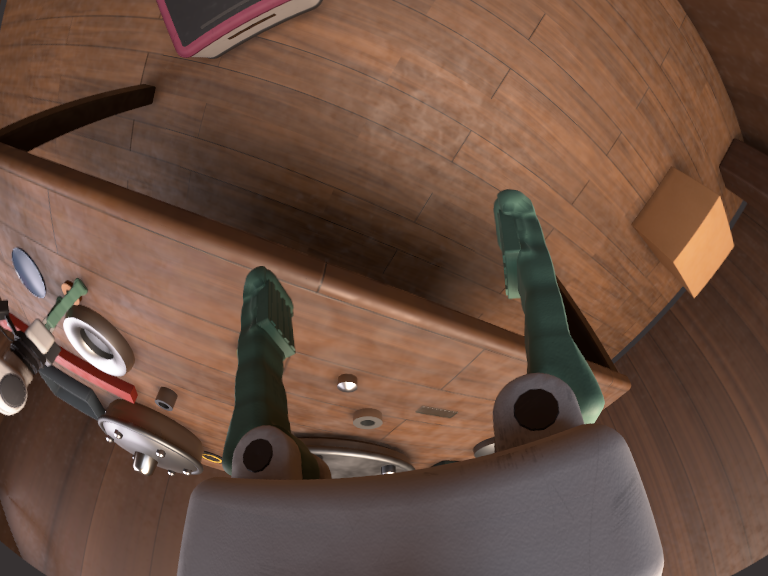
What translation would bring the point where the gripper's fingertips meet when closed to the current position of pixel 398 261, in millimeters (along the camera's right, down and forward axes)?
(57, -89, 1061)

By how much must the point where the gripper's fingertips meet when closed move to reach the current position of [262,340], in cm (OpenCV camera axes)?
(-4.4, 3.5, -3.2)

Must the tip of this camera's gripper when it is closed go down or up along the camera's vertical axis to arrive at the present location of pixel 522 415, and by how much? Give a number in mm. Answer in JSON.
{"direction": "down", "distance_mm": 40}

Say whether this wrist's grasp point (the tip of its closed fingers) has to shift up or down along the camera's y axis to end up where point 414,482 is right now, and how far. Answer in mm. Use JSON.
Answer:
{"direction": "down", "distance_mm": 45}

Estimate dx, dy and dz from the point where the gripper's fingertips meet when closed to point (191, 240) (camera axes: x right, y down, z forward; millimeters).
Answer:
(-222, -39, 166)

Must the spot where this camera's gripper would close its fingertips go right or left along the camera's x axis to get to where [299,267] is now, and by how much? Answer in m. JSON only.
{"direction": "left", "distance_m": 0.098}

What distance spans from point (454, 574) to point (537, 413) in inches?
1.35

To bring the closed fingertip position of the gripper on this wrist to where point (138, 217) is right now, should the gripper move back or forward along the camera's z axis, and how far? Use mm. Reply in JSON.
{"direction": "forward", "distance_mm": 139}

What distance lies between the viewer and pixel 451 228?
1110 millimetres

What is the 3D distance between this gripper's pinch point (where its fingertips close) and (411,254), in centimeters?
105.4

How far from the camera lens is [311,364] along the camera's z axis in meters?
0.44

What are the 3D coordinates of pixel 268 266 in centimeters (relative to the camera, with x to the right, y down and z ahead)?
(-13.2, -2.5, 33.0)

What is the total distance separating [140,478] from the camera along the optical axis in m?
1.49

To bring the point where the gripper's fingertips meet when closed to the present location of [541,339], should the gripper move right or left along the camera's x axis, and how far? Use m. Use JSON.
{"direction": "right", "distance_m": 0.038}

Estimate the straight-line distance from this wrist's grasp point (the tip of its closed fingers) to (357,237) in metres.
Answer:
1.01

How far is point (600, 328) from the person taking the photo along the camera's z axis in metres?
1.54

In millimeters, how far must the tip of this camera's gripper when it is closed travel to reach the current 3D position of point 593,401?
104

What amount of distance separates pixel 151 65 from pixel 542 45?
1318 millimetres

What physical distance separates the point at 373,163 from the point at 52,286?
0.95 m

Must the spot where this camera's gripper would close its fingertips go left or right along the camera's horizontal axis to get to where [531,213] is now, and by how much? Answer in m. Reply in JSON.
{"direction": "right", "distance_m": 0.056}
